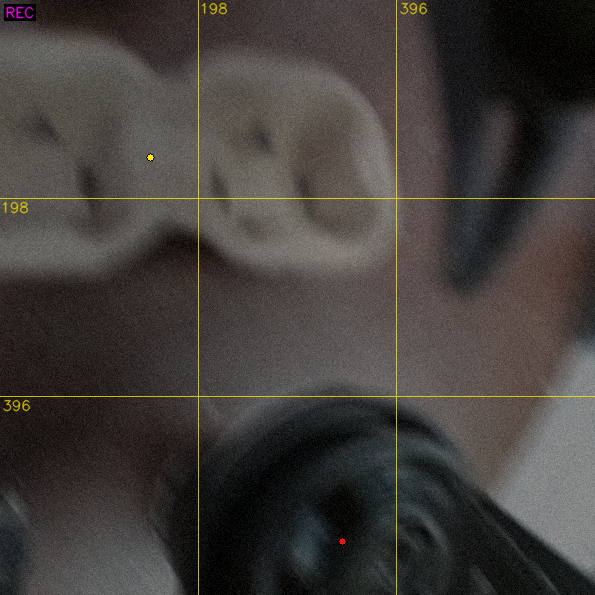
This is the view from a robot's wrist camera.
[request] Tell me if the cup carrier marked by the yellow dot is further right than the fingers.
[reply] No.
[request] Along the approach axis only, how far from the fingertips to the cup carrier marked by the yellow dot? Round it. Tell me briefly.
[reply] Estimated 14 centimeters.
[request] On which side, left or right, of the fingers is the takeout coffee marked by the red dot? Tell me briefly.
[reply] Right, I think.
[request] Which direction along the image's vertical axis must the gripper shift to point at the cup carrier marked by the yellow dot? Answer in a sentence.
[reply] Shift up, then it points at the cup carrier marked by the yellow dot.
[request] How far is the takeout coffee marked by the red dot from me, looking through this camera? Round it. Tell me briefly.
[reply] Looks like 11 centimeters.
